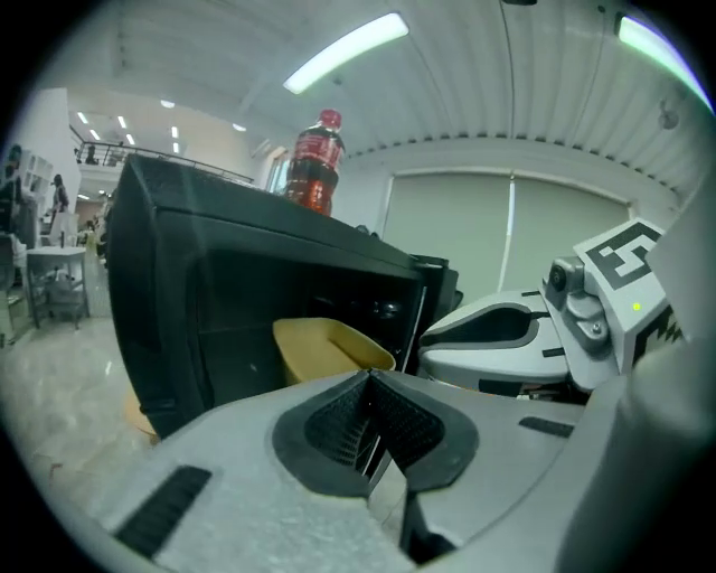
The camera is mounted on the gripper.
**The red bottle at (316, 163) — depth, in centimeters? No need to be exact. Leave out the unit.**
15

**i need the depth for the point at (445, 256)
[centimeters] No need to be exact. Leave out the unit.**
196

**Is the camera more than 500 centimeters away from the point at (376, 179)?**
no

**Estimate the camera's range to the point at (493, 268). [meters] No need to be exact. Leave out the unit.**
1.63

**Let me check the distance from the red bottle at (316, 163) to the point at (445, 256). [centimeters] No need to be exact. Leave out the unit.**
213

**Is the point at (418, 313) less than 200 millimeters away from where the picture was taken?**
no

